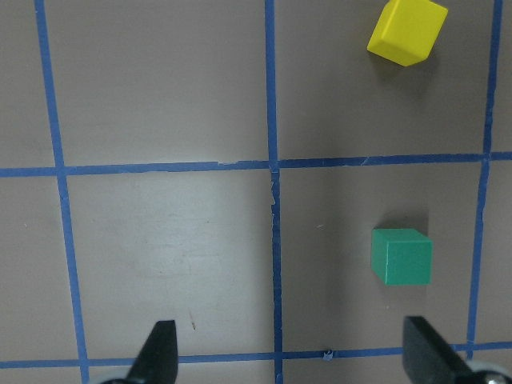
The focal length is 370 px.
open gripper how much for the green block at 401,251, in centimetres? 7 centimeters.
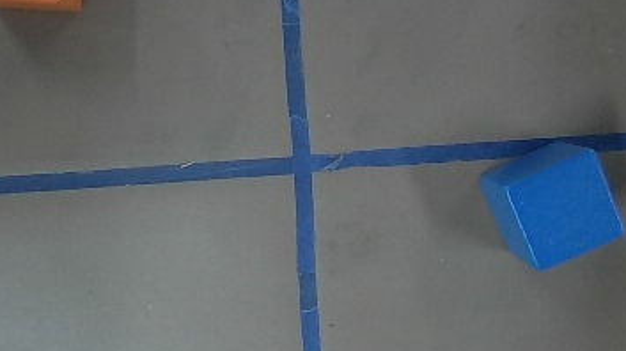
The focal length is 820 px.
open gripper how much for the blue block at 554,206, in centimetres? 6 centimeters.
